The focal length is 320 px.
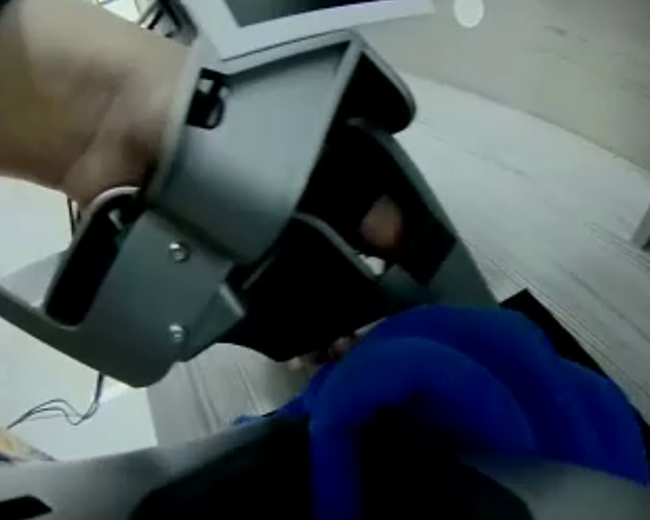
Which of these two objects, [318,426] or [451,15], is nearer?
[318,426]

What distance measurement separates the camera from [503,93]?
34.5 cm

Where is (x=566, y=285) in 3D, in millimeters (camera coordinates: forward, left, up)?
(163, -147, -17)

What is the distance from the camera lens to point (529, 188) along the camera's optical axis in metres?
0.227

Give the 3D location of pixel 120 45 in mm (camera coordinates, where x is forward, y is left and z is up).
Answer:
(82, 68, 70)

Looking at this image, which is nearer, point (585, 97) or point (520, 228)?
point (520, 228)

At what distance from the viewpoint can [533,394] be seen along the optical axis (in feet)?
0.247

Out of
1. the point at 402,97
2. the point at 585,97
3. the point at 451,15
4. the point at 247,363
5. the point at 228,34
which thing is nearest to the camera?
the point at 228,34

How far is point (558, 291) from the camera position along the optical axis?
6.38 inches

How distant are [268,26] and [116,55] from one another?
0.180 feet

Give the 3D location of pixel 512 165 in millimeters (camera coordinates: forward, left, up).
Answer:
(251, -168, 85)

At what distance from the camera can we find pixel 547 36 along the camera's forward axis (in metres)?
0.253

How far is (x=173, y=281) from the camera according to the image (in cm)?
9.7

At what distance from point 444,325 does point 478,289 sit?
48 millimetres

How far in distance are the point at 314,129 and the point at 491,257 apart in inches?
6.19

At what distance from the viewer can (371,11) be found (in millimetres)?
79

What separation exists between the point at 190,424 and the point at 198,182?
135mm

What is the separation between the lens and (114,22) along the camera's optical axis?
8.2 cm

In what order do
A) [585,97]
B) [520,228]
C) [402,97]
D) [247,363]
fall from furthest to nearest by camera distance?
[585,97], [520,228], [247,363], [402,97]

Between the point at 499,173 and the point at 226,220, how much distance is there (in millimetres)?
250

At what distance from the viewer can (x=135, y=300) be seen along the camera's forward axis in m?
0.095

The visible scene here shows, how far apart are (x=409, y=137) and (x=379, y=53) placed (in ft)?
1.070
